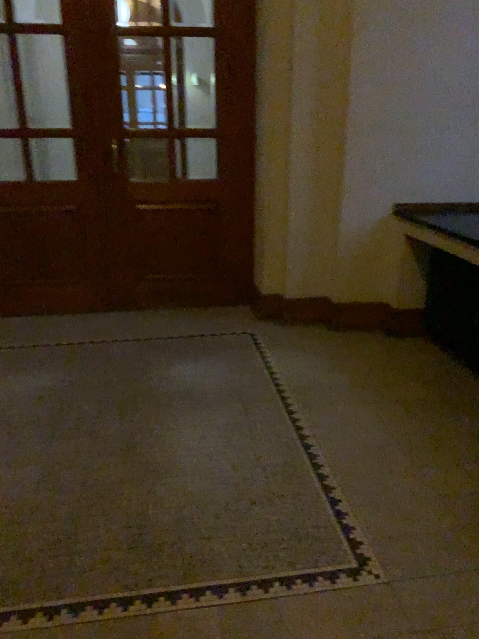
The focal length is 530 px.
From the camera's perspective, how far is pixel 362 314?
13.3 ft

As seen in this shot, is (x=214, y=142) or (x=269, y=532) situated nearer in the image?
(x=269, y=532)

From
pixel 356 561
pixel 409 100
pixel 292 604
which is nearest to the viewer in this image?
pixel 292 604

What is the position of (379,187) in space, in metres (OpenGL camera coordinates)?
(1.00, 0.89, -3.78)

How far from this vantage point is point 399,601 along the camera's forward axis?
1.78 metres

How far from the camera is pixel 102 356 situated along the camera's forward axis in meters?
3.63

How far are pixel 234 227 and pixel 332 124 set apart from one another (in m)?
1.18

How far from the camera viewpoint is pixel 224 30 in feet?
12.9

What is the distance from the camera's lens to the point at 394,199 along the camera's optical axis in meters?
3.80

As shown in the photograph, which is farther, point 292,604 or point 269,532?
point 269,532

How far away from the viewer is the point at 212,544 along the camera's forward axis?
2.02 metres

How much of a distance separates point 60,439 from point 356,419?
155cm

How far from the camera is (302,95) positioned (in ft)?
12.1

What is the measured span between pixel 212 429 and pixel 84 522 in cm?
83

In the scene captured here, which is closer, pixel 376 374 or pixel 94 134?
pixel 376 374

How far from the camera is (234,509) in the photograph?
7.23ft

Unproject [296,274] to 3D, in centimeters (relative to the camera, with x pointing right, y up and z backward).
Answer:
(45, 29, -413)

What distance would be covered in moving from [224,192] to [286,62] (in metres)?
1.11

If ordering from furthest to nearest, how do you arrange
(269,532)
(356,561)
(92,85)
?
(92,85) > (269,532) > (356,561)

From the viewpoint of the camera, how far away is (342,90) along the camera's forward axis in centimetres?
359

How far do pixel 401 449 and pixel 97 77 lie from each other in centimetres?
328

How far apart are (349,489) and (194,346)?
175 cm

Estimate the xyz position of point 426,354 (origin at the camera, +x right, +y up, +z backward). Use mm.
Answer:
(1289, -287, -3654)
